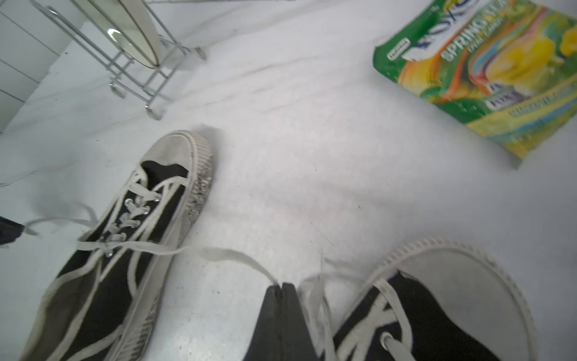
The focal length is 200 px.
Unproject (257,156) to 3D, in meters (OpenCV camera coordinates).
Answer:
(-0.027, -0.026, 0.240)

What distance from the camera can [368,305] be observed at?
140 millimetres

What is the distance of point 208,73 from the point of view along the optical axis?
316 millimetres

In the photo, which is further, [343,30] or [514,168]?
[343,30]

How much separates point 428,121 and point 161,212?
27.9 centimetres

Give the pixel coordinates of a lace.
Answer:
[218,251]

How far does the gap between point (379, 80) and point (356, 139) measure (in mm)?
76

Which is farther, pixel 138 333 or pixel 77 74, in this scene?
pixel 77 74

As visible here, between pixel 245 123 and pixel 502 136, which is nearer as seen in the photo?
pixel 502 136

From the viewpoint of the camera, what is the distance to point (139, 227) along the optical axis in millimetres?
197

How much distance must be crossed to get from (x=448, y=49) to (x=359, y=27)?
0.396 feet

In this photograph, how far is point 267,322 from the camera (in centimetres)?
7.0

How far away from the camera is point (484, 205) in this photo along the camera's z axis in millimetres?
167

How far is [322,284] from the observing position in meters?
0.180

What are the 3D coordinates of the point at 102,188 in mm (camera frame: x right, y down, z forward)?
(-259, 11, 295)

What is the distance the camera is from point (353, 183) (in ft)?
0.660

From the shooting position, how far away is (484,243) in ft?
0.522

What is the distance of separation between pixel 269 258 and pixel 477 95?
0.231 m
